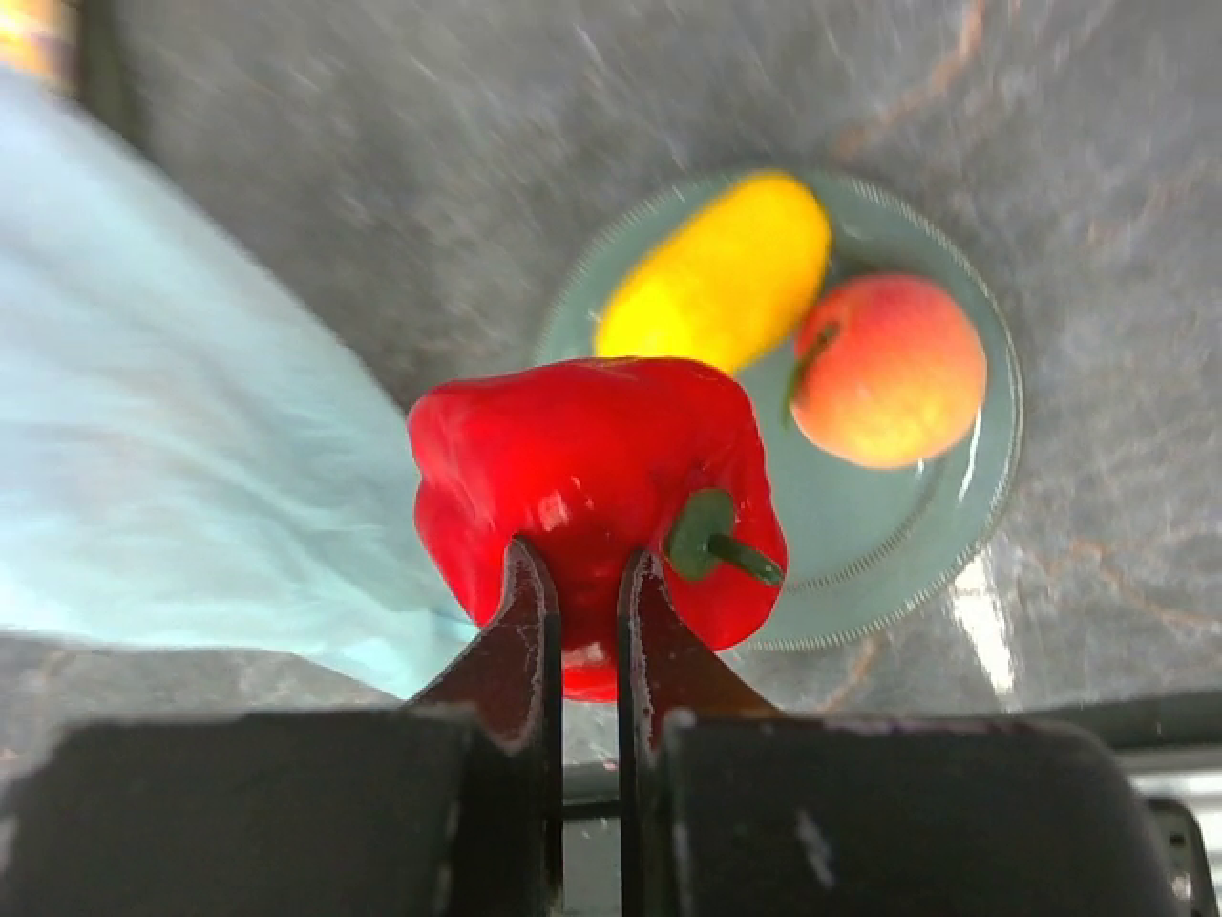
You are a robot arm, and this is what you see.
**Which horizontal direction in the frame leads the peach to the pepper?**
left

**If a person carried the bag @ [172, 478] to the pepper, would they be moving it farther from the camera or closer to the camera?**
closer

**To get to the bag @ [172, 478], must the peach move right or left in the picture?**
left

